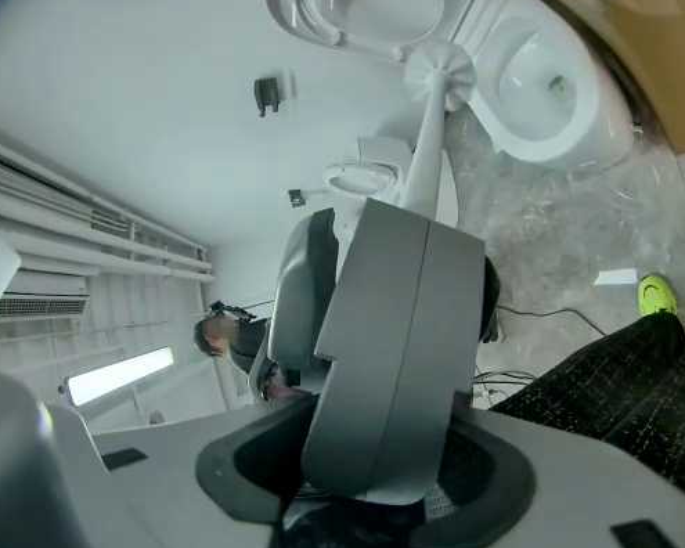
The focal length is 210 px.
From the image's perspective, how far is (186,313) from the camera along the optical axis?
275.9 centimetres

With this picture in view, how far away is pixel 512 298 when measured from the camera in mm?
900

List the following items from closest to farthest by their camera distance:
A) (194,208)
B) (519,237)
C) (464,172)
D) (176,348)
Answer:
(519,237), (464,172), (194,208), (176,348)

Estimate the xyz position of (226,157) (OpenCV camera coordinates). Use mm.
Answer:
(-866, -871, 1401)

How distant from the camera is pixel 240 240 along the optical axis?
3.126 metres

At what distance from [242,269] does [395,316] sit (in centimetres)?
346.5

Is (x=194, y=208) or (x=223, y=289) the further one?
(x=223, y=289)

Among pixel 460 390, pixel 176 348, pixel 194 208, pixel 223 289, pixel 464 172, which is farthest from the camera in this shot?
pixel 223 289

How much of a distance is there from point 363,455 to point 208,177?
209.0cm

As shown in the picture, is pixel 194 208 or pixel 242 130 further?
pixel 194 208

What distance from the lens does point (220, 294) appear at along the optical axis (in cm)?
316.1

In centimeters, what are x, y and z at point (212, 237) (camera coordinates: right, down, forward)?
(-182.9, -54.0, 277.9)

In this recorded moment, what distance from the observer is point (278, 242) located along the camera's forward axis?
10.438ft

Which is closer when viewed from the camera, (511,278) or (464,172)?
(511,278)

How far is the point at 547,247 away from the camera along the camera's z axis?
2.215ft

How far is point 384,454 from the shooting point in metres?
0.063

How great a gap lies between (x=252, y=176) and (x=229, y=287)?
6.721 ft

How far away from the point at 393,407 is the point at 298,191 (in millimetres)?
2261

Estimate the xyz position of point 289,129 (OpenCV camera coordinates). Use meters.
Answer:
(-0.361, -0.955, 1.268)

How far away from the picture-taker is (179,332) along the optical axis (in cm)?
256.2

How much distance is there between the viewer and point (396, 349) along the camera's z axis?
80 millimetres

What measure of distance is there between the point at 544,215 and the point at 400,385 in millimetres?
1084

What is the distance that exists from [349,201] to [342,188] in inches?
37.20
